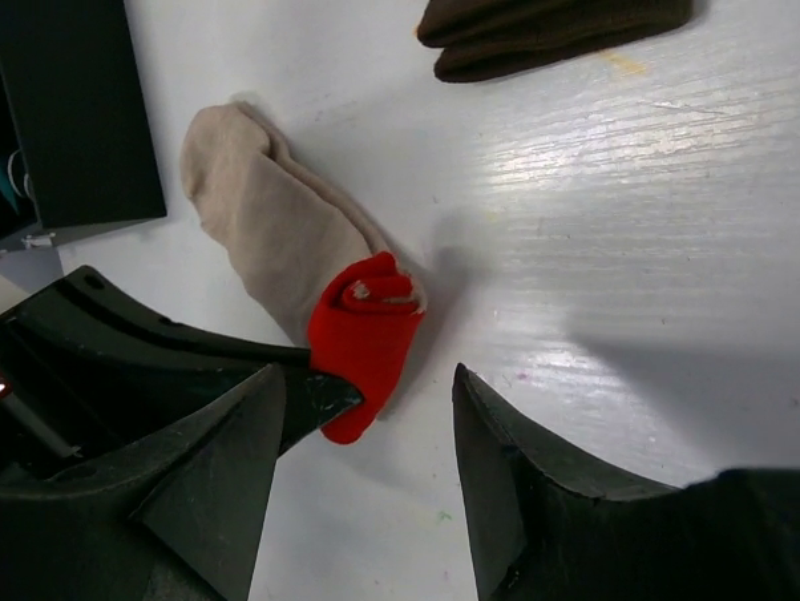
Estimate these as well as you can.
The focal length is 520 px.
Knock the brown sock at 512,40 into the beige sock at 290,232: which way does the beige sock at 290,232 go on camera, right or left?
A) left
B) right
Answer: A)
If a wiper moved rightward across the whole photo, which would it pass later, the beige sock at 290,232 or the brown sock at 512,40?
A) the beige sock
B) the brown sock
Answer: B)
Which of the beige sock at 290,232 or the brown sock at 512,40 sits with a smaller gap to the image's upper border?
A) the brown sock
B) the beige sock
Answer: A)
